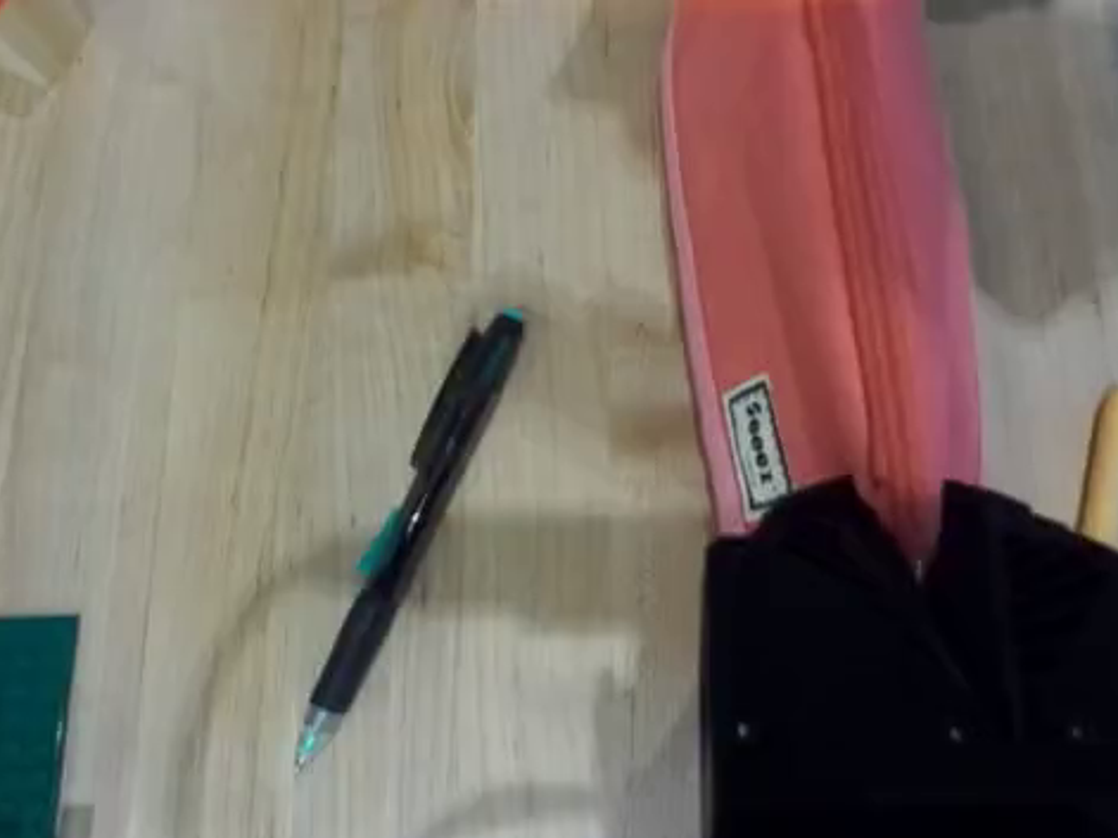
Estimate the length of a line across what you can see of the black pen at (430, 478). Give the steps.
Actual size ~ 14.7 cm
Edges: (296, 762), (510, 309)
Size in pixels = sqrt((510 - 296)**2 + (762 - 309)**2) = 501 px
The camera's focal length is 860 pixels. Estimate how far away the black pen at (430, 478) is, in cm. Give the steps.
Distance = focal length * actual size / size in pixels = 860 * 14.7 / 501 = 25.2 cm
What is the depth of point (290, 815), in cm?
24.6
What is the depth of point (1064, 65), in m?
0.314
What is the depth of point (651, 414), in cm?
27.7
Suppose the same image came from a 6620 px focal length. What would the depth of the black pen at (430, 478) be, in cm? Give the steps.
Distance = focal length * actual size / size in pixels = 6620 * 14.7 / 501 = 194.2 cm
